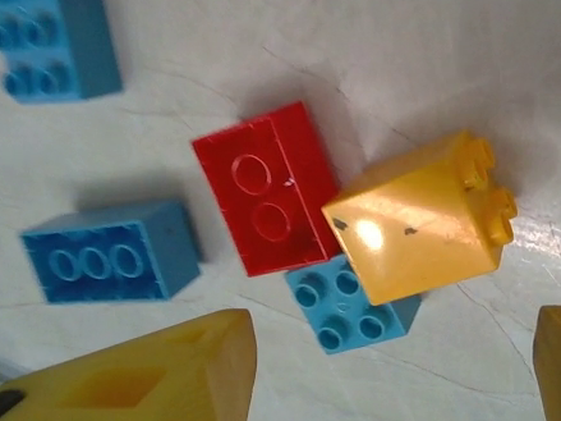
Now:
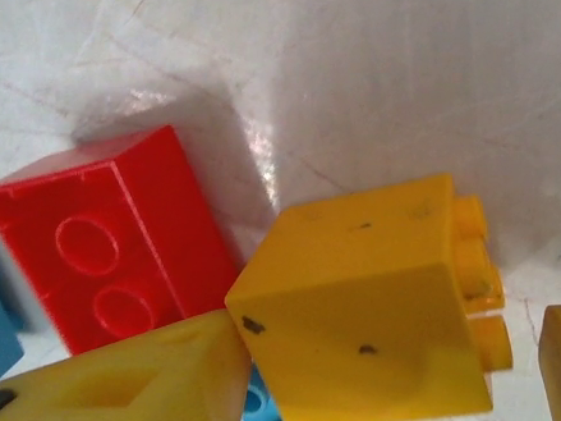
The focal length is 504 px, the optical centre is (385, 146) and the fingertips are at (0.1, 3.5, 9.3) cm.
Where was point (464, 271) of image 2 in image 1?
[464, 174]
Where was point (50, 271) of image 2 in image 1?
[229, 193]
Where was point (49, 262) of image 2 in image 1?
[229, 187]
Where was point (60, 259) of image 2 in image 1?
[235, 184]
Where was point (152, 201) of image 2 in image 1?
[291, 145]
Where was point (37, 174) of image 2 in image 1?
[225, 128]
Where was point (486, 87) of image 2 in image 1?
[504, 62]
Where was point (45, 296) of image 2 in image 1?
[224, 210]
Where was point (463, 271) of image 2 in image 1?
[463, 173]
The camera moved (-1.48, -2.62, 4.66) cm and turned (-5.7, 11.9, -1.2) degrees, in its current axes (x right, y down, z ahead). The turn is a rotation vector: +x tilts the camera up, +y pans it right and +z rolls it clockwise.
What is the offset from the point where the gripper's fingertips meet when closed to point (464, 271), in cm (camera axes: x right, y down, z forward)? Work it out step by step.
Same point in image 1: (464, 174)
Lens distortion: small
With the camera's turn undone = (464, 174) rotated by (5.7, -11.9, 1.2) degrees = (358, 124)
Parallax in y = 124 - 271 = -147 px
Pixels from centre = 124 - 146 = -22 px
Depth = (focal length * move down - pixels from centre * move ahead) / parallax = (504 * (-2.62) - (-22) * 4.66) / (-147) = (-1320.48 - (-102.52)) / (-147) = -1217.96 / (-147) = 8.3 cm
Right of the camera = (x - centre x) * depth / focal length = (464 - 385) * 8.3 / 504 = 1.3 cm
Down from the camera = (y - centre y) * depth / focal length = (271 - 146) * 8.3 / 504 = 2.1 cm
From the fingertips = (right, down, depth) - fingertips = (1.3, 2.1, 8.3) - (0.1, 3.5, 9.3) = (1.2, -1.4, -1.0) cm
Is that point where the fingertips would close? maybe
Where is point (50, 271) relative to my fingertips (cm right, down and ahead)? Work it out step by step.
Same point in image 1: (229, 193)
Lens distortion: small
With the camera's turn undone = (229, 193) rotated by (5.7, -11.9, 1.2) degrees = (105, 140)
Parallax in y = 140 - 271 = -131 px
Pixels from centre = 140 - 146 = -6 px
Depth = (focal length * move down - pixels from centre * move ahead) / parallax = (504 * (-2.62) - (-6) * 4.66) / (-131) = (-1320.48 - (-27.96)) / (-131) = -1292.52 / (-131) = 9.9 cm
Right of the camera = (x - centre x) * depth / focal length = (50 - 385) * 9.9 / 504 = -6.6 cm
Down from the camera = (y - centre y) * depth / focal length = (271 - 146) * 9.9 / 504 = 2.5 cm
From the fingertips = (right, down, depth) - fingertips = (-6.6, 2.5, 9.9) - (0.1, 3.5, 9.3) = (-6.7, -1.0, 0.6) cm
Is that point where the fingertips would close? no
